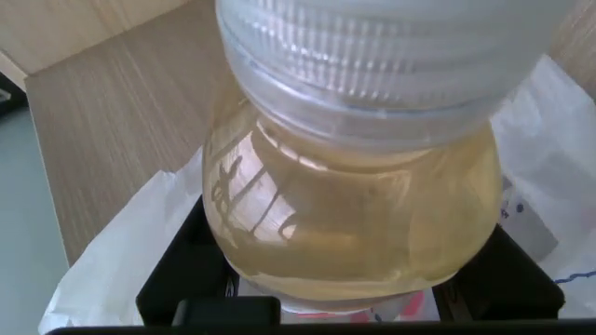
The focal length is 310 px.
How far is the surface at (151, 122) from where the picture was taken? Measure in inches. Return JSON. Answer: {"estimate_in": 13.1}
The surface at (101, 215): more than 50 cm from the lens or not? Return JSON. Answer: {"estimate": false}
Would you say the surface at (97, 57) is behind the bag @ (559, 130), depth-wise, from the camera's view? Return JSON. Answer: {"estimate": true}
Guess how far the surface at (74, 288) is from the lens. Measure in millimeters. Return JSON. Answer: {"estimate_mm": 140}
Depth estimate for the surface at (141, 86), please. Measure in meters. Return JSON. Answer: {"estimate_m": 0.366}
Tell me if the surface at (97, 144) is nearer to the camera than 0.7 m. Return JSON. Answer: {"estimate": true}
